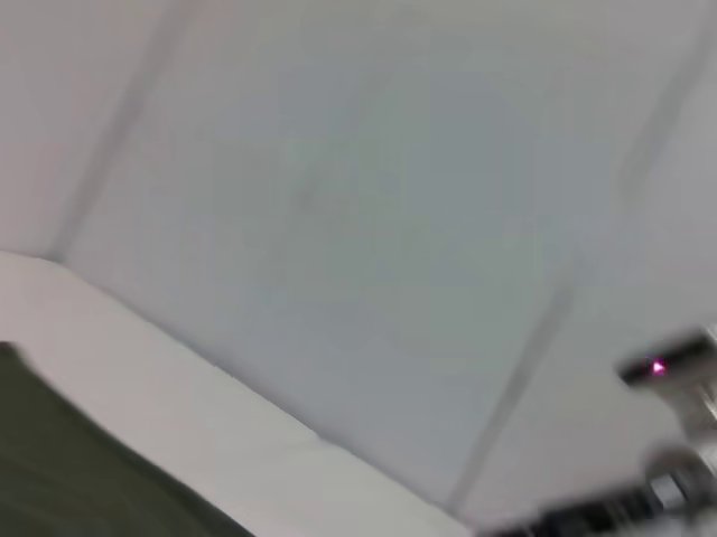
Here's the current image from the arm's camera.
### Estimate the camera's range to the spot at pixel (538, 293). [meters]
0.827 m

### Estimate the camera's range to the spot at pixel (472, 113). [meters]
0.918 m

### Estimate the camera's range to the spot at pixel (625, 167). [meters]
0.818 m

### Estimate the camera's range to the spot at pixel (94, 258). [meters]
1.112 m

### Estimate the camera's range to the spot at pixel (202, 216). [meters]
1.050 m

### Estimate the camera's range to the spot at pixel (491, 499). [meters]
0.809 m

